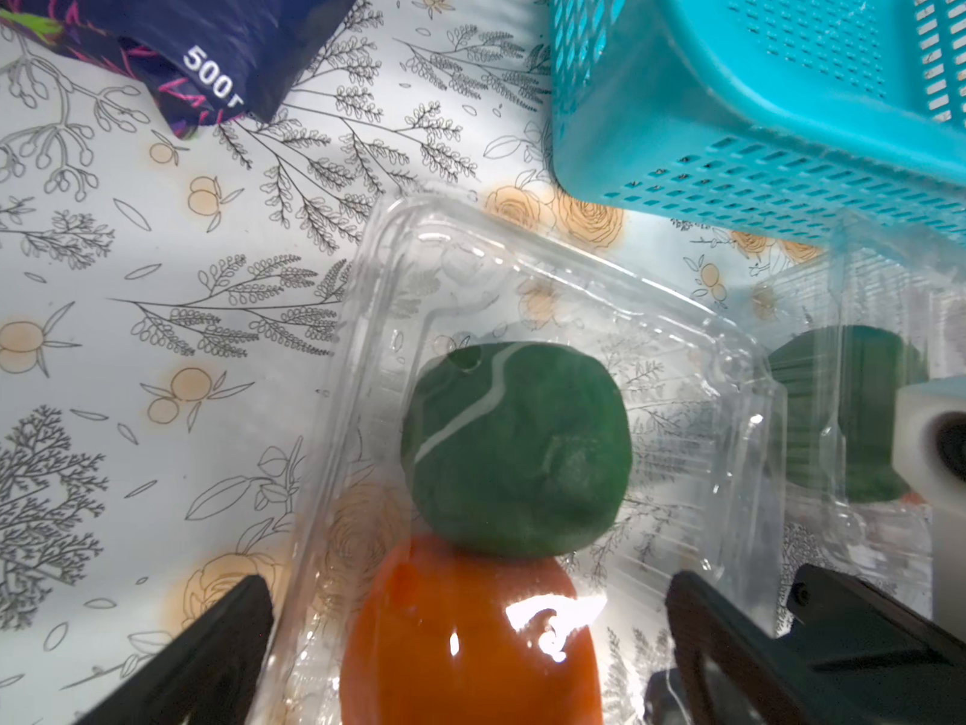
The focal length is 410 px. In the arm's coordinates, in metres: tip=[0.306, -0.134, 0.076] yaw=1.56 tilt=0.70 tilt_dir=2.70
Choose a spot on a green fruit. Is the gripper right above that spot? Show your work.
Green fruit: at (516, 449)
Spot straight below the gripper: (410, 530)
Offset right in the picture: about 0.015 m
Offset up in the picture: about 0.029 m
Picture right, in the arm's axes = (cos(yaw), sin(yaw)) = (cos(1.56), sin(1.56)) = (0.011, 1.000)
Picture up, in the arm's axes = (-sin(yaw), cos(yaw)) = (-1.000, 0.011)
Move = offset right * picture right + offset up * picture up = 0.015 * (0.011, 1.000) + 0.029 * (-1.000, 0.011) = (-0.029, 0.015) m
New position = tip + move = (0.306, -0.134) + (-0.029, 0.015) = (0.277, -0.119) m
Distance to move = sqrt((-0.029)^2 + 0.015^2) = 0.033 m
Lined up (within 0.02 m)? 0.033 >= 0.02, so no
